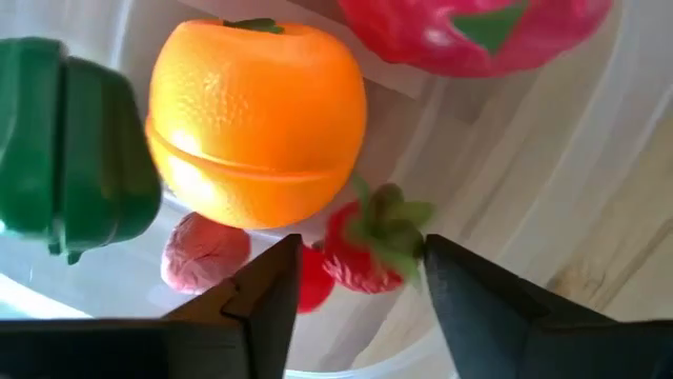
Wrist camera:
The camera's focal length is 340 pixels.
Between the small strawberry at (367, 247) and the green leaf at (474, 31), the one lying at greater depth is the small strawberry.
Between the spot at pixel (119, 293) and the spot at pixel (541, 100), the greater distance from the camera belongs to the spot at pixel (119, 293).
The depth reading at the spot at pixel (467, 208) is 121 mm.
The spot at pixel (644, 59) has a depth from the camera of 107 mm.
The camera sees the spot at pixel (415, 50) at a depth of 74 mm.
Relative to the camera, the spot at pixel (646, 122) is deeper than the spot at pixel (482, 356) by 43 mm.
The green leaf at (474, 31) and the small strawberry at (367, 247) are 68 mm apart.
